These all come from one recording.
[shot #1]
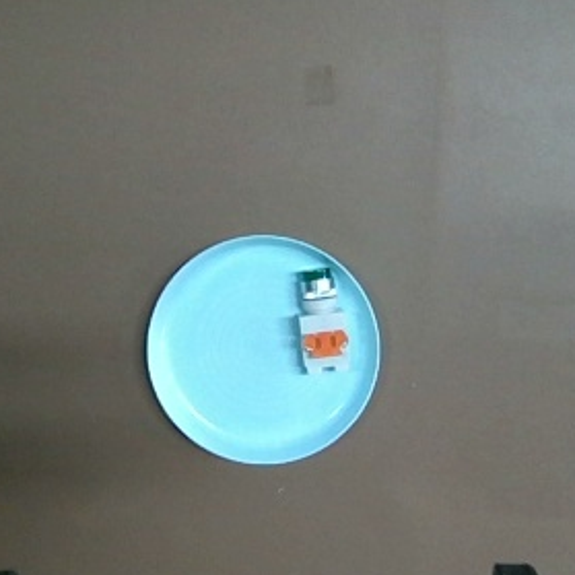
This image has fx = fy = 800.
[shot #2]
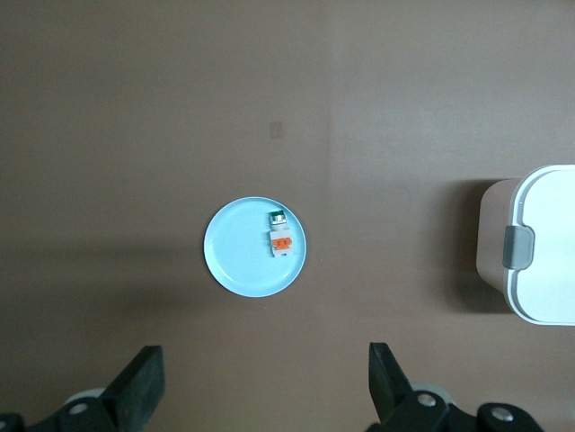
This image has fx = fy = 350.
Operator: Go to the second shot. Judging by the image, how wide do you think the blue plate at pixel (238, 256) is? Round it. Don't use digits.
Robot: nineteen centimetres
